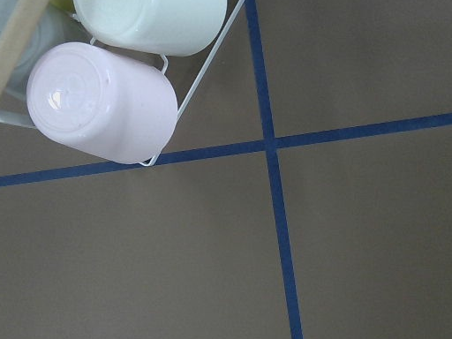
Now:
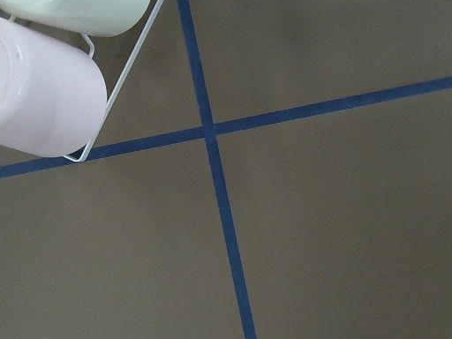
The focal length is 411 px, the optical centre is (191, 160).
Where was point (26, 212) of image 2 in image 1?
[99, 208]
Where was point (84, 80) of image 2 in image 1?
[159, 99]
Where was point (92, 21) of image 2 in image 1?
[170, 46]
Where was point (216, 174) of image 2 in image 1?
[275, 186]
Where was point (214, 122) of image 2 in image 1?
[276, 136]
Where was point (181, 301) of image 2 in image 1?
[233, 303]
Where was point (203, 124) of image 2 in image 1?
[265, 137]
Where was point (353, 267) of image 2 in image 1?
[407, 288]
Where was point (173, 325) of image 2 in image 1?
[225, 324]
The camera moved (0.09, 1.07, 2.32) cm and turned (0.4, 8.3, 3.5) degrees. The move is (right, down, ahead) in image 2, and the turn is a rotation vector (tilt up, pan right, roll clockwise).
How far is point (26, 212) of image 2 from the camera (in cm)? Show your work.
Match in image 1: (99, 208)
Lens distortion: small
Without the rotation = (99, 208) rotated by (-0.4, -8.3, -3.5) degrees = (37, 221)
Parallax in x = 37 - 26 = 11 px
Pixels from centre = 37 - 191 = -154 px
Depth = (focal length * move right - pixels from centre * move ahead) / parallax = (411 * 0.09 - (-154) * 2.32) / 11 = (36.99 - (-357.28)) / 11 = 394.27 / 11 = 35.8 cm
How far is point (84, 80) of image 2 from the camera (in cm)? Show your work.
Match in image 1: (159, 99)
Lens distortion: small
Without the rotation = (159, 99) rotated by (-0.4, -8.3, -3.5) degrees = (94, 105)
Parallax in y = 105 - 80 = 25 px
Pixels from centre = 105 - 160 = -55 px
Depth = (focal length * move down - pixels from centre * move ahead) / parallax = (411 * 1.07 - (-55) * 2.32) / 25 = (439.77 - (-127.6)) / 25 = 567.37 / 25 = 22.7 cm
